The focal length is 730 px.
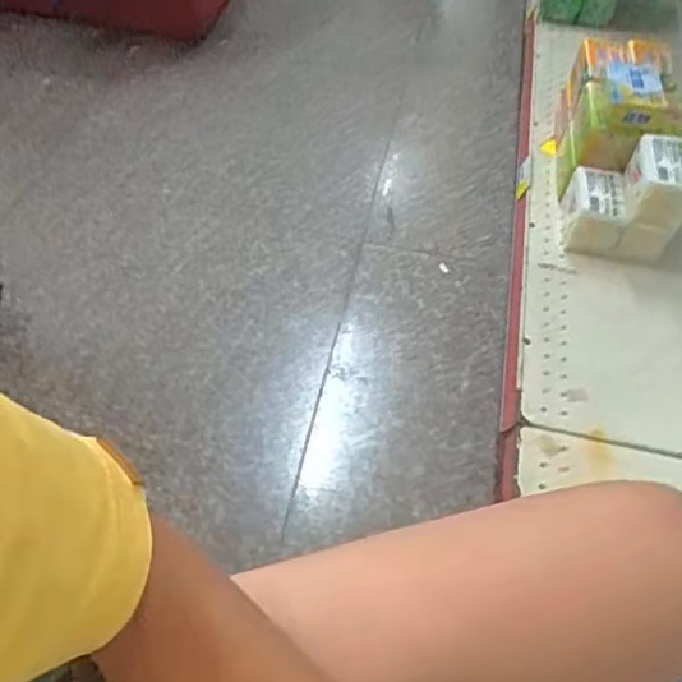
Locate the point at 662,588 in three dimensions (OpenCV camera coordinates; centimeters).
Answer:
(15.9, 12.2, 37.0)

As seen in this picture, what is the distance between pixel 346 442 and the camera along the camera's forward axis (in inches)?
39.82

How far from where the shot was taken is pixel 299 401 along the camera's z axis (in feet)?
3.439

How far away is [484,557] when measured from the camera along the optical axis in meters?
0.374

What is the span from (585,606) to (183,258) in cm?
103.1

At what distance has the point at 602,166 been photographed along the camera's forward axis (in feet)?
3.108

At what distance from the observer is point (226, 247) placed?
1.270 meters

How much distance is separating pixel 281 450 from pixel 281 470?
3.4cm

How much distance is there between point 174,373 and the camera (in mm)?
1059

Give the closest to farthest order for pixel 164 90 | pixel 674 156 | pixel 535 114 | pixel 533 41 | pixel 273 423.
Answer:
pixel 674 156, pixel 273 423, pixel 535 114, pixel 533 41, pixel 164 90

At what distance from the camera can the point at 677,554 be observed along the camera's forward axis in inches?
14.61

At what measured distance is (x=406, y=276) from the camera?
1.217 metres

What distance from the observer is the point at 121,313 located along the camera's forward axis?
115.3 cm

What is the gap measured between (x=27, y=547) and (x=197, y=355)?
0.852m

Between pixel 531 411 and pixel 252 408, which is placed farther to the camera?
pixel 252 408

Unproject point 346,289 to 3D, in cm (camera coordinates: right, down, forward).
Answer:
(0.9, -8.4, 118.1)

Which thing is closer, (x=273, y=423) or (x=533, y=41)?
(x=273, y=423)

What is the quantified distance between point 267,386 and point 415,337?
0.806 feet

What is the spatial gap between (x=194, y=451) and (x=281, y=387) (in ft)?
0.522

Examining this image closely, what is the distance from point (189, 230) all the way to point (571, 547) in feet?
3.325

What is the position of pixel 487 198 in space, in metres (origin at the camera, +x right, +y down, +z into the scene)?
(0.270, -0.263, 1.341)

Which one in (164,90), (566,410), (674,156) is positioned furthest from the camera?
(164,90)

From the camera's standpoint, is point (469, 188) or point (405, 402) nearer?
point (405, 402)
